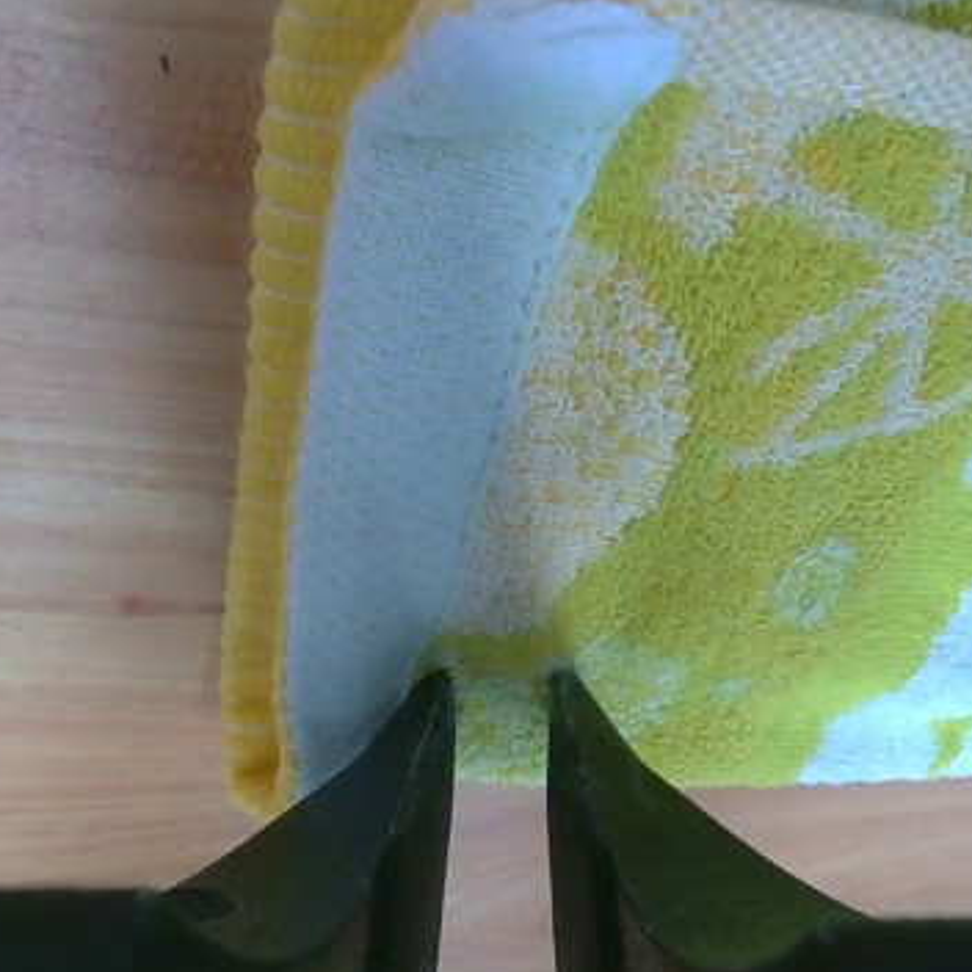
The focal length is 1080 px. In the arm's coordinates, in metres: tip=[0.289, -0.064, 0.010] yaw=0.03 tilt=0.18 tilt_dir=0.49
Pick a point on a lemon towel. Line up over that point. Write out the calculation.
Lemon towel: at (876, 387)
Where the gripper would land: (496, 703)
Error right in the image ≈ 0.042 m
Error up in the image ≈ 0.052 m
Image right, in the arm's axes = (cos(yaw), sin(yaw)) = (cos(0.03), sin(0.03)) = (1.000, 0.030)
Image up, in the arm's axes = (-sin(yaw), cos(yaw)) = (-0.030, 1.000)
Move = error right · image right + error up · image up = 0.042 · (1.000, 0.030) + 0.052 · (-0.030, 1.000) = (0.040, 0.053) m
Target = tip + move = (0.289, -0.064) + (0.040, 0.053) = (0.329, -0.011) m
Distance to move = √(0.040² + 0.053²) = 0.066 m
Lined up already (within 0.02 m)? 0.066 ≥ 0.02, so no
